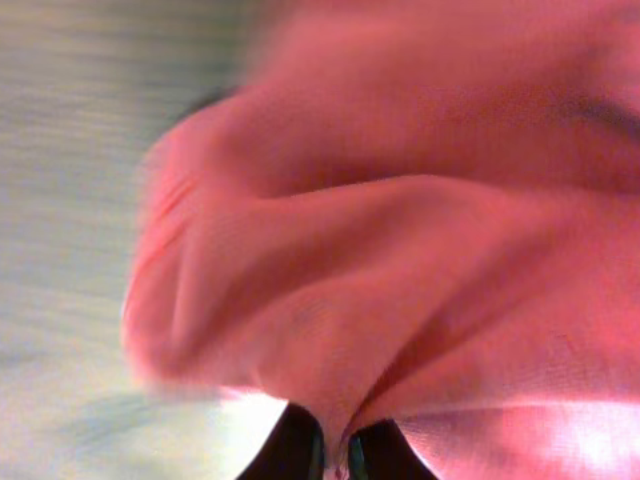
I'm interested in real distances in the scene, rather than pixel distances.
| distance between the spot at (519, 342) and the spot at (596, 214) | 3.5 centimeters |
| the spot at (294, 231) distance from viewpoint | 10.1 centimeters |
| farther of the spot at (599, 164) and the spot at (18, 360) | the spot at (18, 360) |
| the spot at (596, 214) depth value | 9.6 centimeters |
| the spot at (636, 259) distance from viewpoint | 9.8 centimeters |
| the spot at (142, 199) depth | 10.6 centimeters |
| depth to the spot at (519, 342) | 10.4 centimeters |
